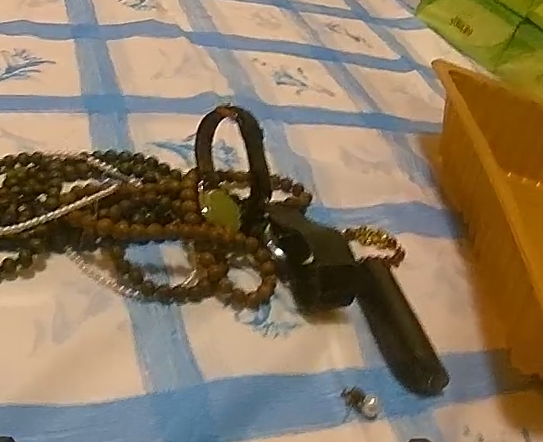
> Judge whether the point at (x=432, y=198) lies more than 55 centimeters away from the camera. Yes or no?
No
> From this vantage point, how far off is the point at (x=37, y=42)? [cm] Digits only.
43.3
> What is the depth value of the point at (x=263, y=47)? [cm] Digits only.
53.2
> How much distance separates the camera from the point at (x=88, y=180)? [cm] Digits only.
33.1
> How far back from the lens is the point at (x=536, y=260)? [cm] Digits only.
29.2
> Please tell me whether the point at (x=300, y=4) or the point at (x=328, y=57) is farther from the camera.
point at (x=300, y=4)
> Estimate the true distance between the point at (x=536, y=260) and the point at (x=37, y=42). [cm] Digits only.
37.8
